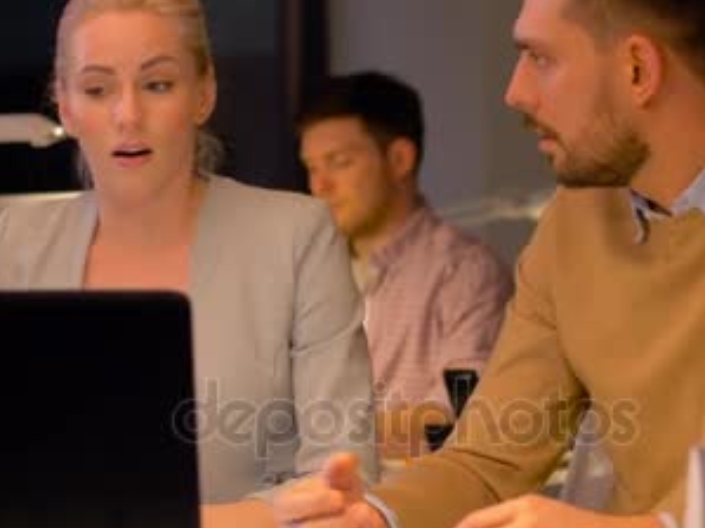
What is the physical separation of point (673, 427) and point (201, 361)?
60 cm

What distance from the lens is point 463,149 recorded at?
6518 millimetres

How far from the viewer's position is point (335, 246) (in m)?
2.70

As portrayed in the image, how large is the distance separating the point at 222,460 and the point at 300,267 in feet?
0.86

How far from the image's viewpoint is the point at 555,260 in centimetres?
260

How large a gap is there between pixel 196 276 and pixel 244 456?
234mm

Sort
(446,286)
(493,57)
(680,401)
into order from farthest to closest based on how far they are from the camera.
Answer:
(493,57) > (446,286) > (680,401)

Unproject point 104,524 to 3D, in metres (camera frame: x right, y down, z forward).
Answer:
(-0.20, 0.21, 1.73)

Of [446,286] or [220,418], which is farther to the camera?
[446,286]

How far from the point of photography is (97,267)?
2.72m

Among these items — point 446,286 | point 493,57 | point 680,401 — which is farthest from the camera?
point 493,57

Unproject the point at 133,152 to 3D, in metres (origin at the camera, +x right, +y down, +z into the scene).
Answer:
(-0.28, -0.14, 2.63)

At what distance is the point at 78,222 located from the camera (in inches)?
108

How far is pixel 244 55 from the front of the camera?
679cm

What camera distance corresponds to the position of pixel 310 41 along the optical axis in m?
6.85

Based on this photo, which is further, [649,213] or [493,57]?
[493,57]

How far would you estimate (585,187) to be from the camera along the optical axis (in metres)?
2.54

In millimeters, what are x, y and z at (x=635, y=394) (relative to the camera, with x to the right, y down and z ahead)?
(334, 155, 2461)

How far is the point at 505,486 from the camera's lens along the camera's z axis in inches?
100

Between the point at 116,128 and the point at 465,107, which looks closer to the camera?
the point at 116,128

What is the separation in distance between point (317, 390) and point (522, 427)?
0.26 m

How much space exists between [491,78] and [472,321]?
192cm

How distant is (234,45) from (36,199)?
383cm
